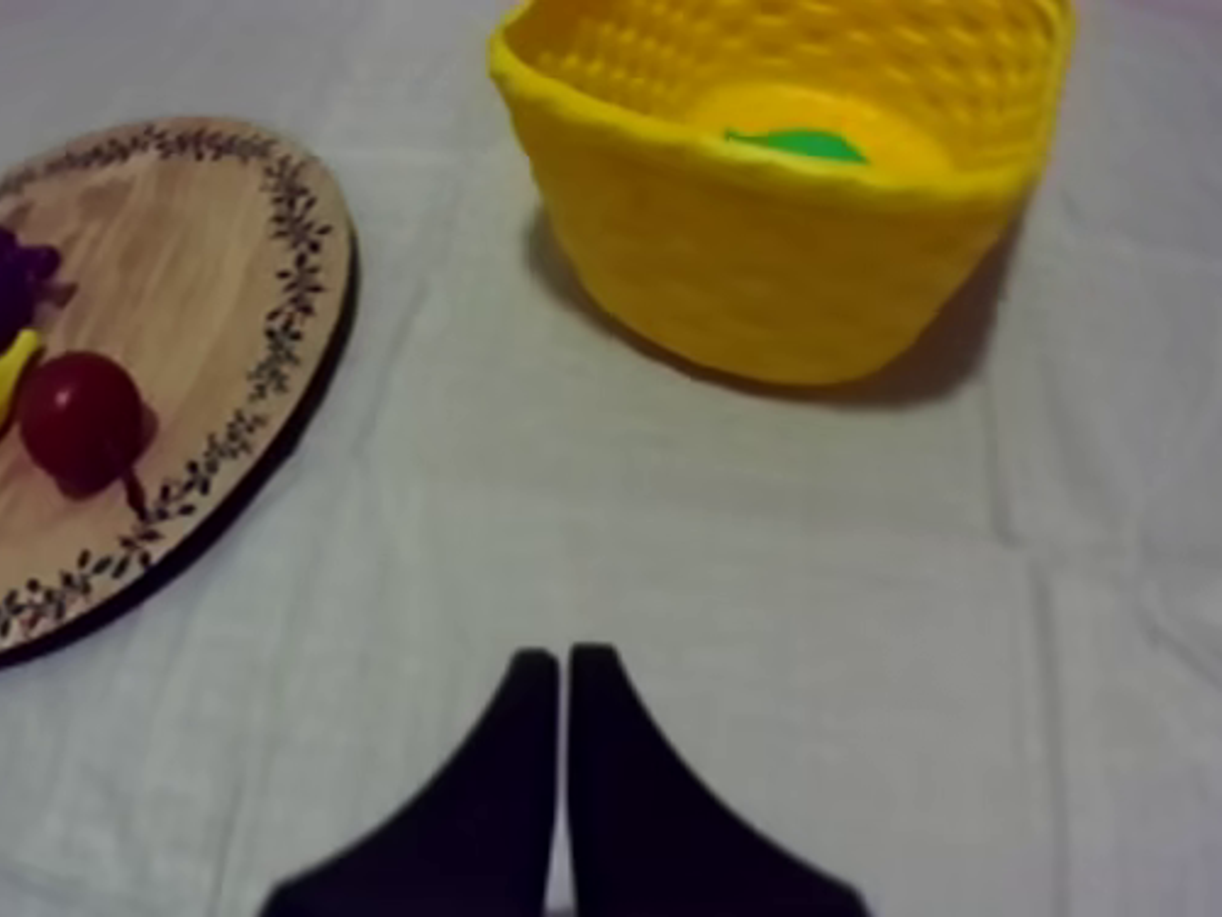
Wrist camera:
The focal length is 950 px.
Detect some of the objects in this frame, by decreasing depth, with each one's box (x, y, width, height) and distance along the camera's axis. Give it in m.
1. red toy cherry: [17, 351, 129, 144]; 0.290 m
2. yellow basket: [490, 0, 583, 385]; 0.246 m

